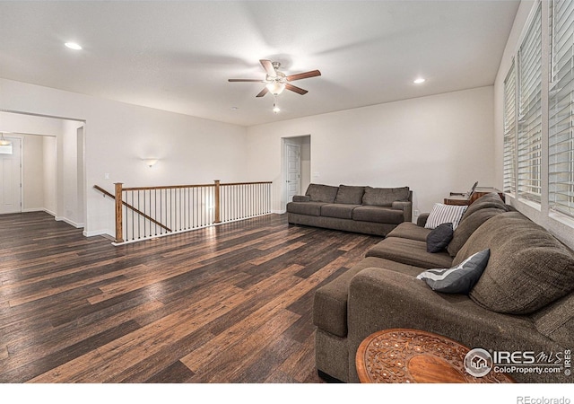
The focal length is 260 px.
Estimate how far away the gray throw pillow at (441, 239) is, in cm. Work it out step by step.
Edge pixels: (440, 224), (440, 252)
Real size: about 26.0 cm
Apparent size = 252 - 224 = 28 px
Depth = focal length * real size / apparent size = 260 * 26.0 / 28 = 241.4 cm
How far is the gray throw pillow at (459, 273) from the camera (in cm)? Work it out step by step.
Edge pixels: (416, 278), (490, 252)
Real size: about 38.4 cm
Apparent size = sqrt((490 - 416)^2 + (278 - 252)^2) = 78 px
Depth = focal length * real size / apparent size = 260 * 38.4 / 78 = 128.0 cm
